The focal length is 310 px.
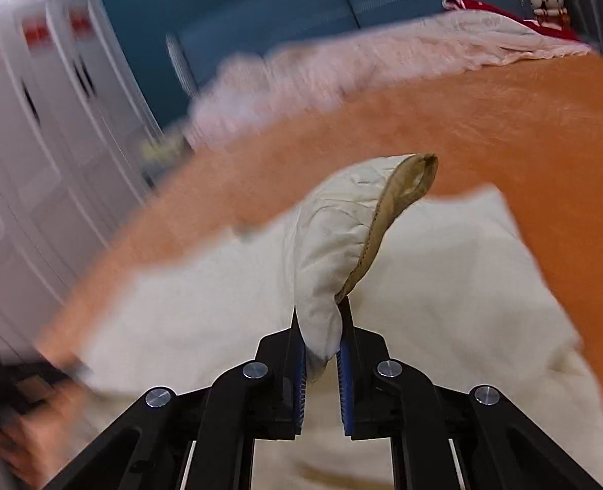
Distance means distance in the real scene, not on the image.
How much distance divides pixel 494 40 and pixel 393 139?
779 millimetres

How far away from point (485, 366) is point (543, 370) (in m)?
0.041

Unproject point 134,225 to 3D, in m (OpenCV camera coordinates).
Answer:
(-0.502, -0.054, 0.851)

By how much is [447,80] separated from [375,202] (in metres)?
0.950

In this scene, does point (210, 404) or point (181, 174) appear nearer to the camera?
point (210, 404)

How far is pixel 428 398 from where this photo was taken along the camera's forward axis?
0.067 meters

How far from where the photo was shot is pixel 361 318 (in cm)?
26.5

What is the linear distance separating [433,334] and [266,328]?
16.9 cm

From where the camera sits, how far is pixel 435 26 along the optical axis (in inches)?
36.30

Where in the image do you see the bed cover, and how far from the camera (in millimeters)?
(576, 194), 267 millimeters

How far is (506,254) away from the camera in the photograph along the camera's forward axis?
21.3 cm

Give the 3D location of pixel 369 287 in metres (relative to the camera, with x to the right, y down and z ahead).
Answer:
(0.062, 0.040, 0.286)

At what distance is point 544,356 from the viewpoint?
147mm

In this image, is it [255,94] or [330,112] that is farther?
[255,94]

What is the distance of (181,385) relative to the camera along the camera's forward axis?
288mm

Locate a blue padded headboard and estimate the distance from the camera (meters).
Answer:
(321, 0), 1.197 meters

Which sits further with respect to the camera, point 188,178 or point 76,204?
point 76,204

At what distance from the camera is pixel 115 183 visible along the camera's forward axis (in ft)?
4.889

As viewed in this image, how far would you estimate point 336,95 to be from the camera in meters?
0.994
